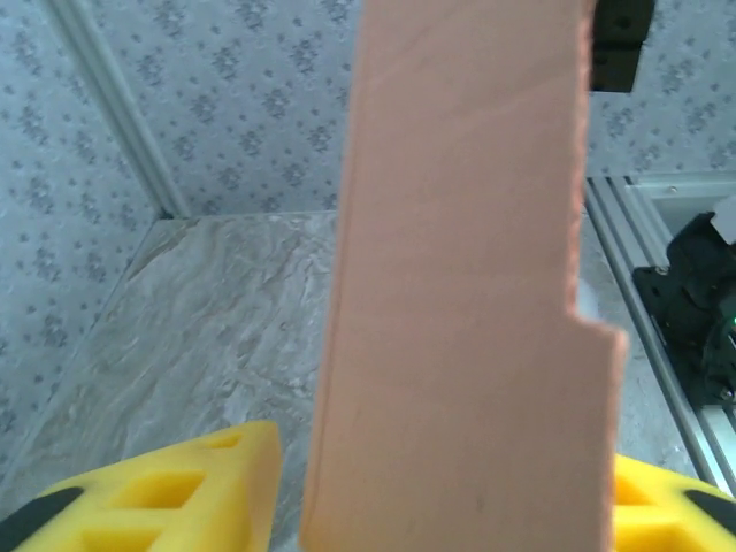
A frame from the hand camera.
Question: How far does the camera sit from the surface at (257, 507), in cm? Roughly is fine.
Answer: 8 centimeters

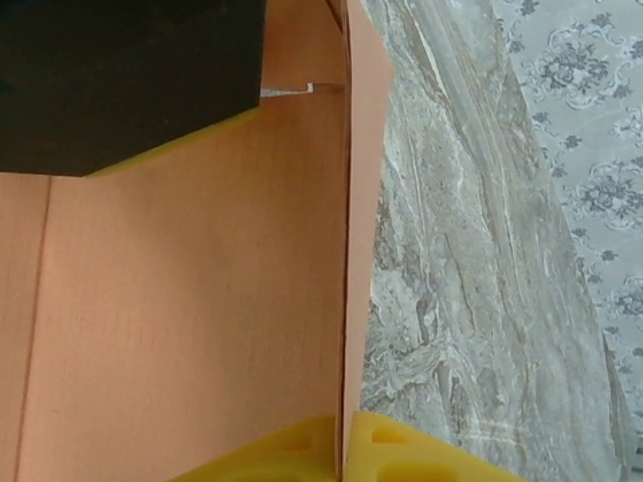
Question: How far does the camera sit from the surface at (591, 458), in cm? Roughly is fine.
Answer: 44 centimeters

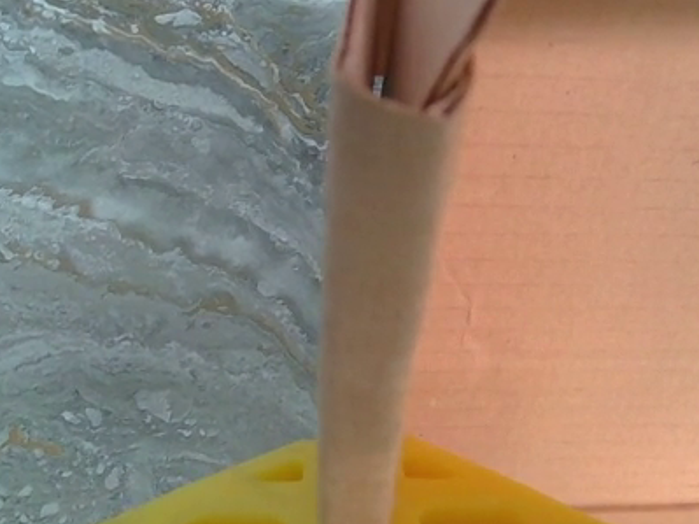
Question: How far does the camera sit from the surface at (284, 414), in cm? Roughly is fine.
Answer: 19 centimeters

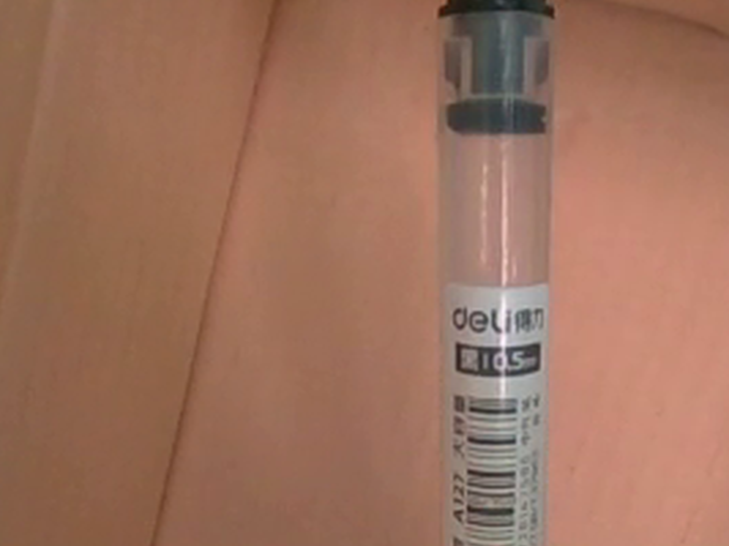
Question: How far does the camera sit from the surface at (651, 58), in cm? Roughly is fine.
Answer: 13 centimeters

